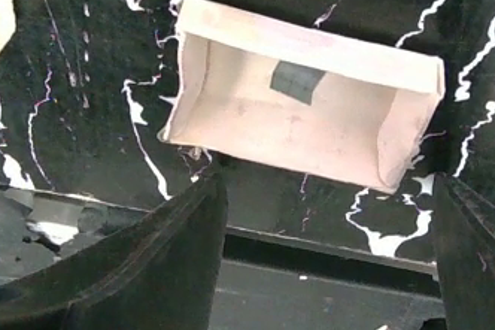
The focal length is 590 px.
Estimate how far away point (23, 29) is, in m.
0.128
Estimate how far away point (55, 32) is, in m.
0.128
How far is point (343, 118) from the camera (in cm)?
13.1
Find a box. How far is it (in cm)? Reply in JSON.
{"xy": [281, 94], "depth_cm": 13.1}
